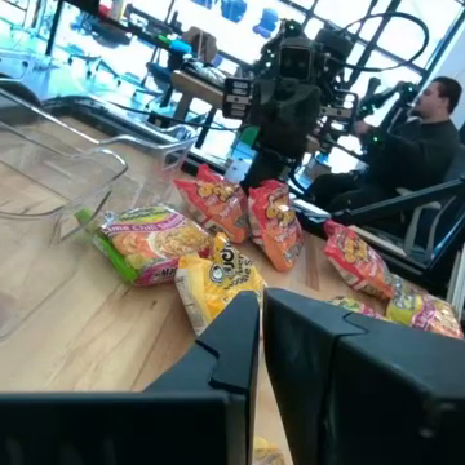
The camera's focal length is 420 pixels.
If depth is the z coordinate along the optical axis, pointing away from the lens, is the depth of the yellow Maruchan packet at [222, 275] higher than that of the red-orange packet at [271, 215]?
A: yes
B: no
B
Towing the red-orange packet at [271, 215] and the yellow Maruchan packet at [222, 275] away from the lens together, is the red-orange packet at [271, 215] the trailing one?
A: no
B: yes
A
